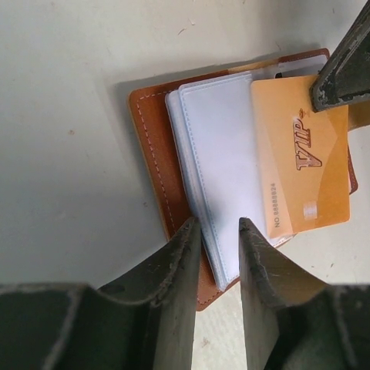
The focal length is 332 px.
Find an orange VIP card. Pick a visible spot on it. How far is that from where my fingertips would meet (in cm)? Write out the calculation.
Where the fingertips would meet: at (218, 225), depth ~ 14.9 cm
Orange VIP card: at (302, 170), depth ~ 18.3 cm
Forward = object depth - fingertip depth = 18.3 - 14.9 = 3.4 cm
Right of the fingertips ~ 4.6 cm
Down from the fingertips ~ -2.7 cm
Straight-line distance = sqrt(forward**2 + right**2 + down**2) = sqrt(3.4**2 + 4.6**2 + (-2.7)**2) = 6.3 cm
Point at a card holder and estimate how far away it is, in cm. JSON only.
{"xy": [152, 162], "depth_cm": 13.6}
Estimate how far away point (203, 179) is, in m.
0.148
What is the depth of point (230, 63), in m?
0.172
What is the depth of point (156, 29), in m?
0.143
